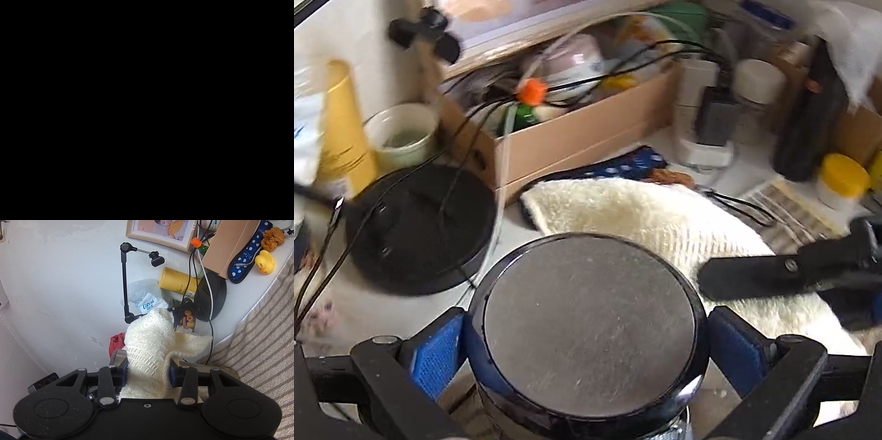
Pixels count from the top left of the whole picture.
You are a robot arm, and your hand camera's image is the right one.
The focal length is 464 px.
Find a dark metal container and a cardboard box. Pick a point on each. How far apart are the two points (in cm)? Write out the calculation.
Dark metal container: pixel (591, 326), depth ~ 12.8 cm
Cardboard box: pixel (582, 126), depth ~ 49.9 cm
Gap across the image ~ 11.9 cm
Depth gap = 49.9 - 12.8 = 37.1 cm
Total distance = sqrt(gap across the image**2 + depth gap**2) = sqrt(11.9**2 + 37.1**2) = 39.0 cm
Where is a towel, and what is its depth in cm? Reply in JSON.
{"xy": [655, 212], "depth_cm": 20.4}
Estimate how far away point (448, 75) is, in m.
0.474
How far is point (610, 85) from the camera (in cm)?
54.7
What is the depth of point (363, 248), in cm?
40.5
